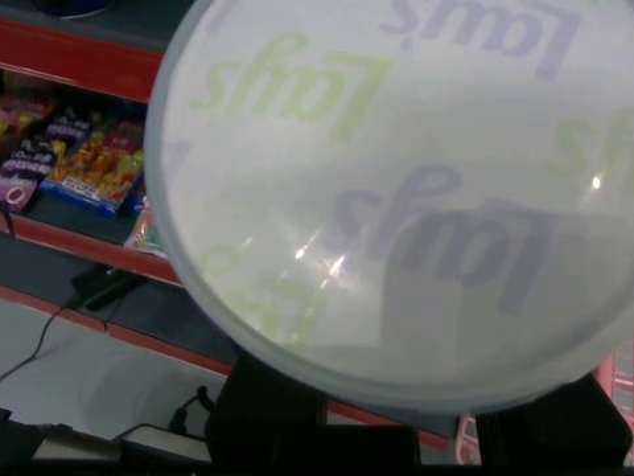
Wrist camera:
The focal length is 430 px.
measured depth of the surface at <16, 135> ... 88.3cm.
the surface at <143, 356> observed depth ... 117.3cm.
deeper of the surface at <145, 21> and the surface at <145, 331> ... The surface at <145, 331>.
depth reading for the surface at <105, 46> ... 34.7cm.
front-most of the surface at <145, 314>, the surface at <68, 46> ... The surface at <68, 46>.
the surface at <145, 314> → the surface at <143, 356> length ... 13.4cm.
